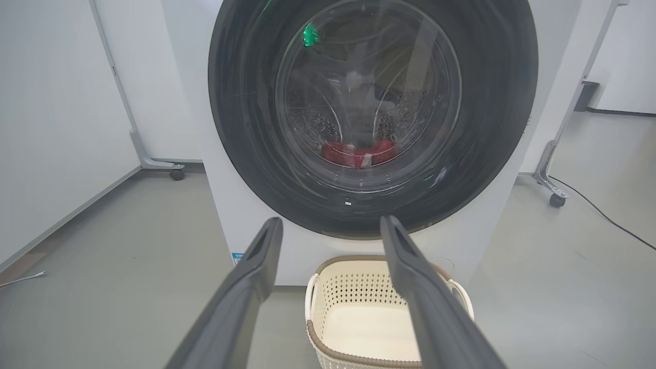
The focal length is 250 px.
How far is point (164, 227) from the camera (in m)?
0.794
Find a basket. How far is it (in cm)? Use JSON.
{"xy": [361, 332], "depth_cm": 51.5}
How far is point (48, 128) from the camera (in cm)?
69.4
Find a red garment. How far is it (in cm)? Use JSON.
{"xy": [342, 154], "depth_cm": 51.3}
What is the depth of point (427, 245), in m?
0.515
